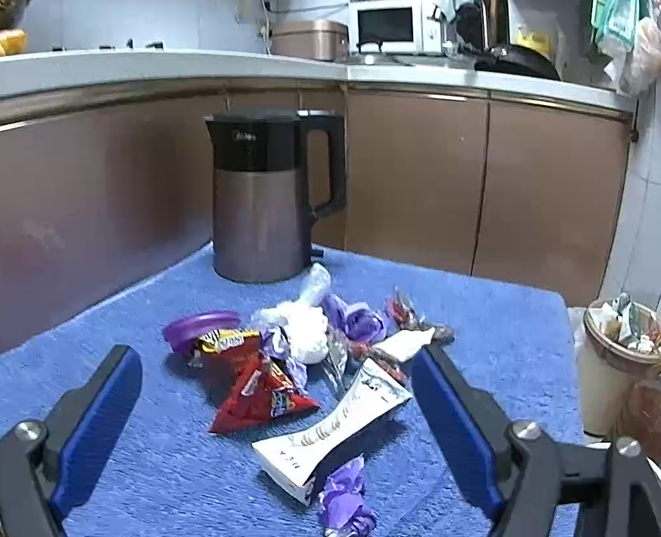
* **camera range to the point at (377,122):** 117.2cm
* **farthest of the point at (530,119) and the point at (495,312):** the point at (530,119)
* **sensor-to-point at (330,348) distance:** 38.1cm
